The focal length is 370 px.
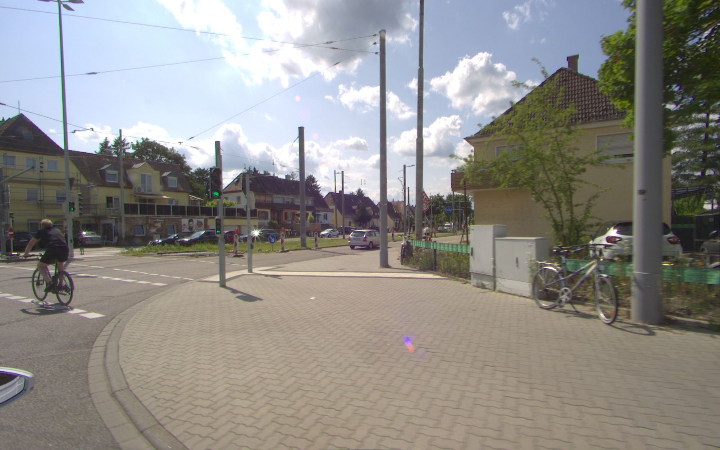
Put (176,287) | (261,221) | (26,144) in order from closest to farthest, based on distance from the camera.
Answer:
(176,287)
(26,144)
(261,221)

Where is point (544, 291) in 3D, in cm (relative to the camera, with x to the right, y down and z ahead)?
(303, 94, 606)

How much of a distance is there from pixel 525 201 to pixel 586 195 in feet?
9.26

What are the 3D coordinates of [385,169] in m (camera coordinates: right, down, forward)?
(0.90, -2.19, 13.43)

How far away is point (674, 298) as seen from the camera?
522 centimetres

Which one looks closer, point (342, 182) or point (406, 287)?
point (406, 287)

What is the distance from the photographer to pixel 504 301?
7.00 metres

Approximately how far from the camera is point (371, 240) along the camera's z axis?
2711 centimetres

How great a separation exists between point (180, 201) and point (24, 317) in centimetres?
4554

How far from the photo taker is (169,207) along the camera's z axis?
136 feet

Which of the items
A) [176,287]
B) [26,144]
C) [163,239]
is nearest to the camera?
[176,287]

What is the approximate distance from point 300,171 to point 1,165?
29297mm

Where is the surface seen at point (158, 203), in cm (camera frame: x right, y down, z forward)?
(-2488, -339, 4530)

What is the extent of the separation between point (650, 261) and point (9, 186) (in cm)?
3877

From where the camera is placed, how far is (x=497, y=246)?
7.92m

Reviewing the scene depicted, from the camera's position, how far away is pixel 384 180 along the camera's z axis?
13431mm

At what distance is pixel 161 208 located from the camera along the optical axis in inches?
1613

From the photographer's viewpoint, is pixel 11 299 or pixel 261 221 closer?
pixel 11 299

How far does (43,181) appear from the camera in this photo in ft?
119

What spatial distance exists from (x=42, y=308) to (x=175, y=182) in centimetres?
4506

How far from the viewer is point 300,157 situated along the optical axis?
27028 millimetres

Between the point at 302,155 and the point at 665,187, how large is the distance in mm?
24121

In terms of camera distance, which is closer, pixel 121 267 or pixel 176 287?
pixel 176 287
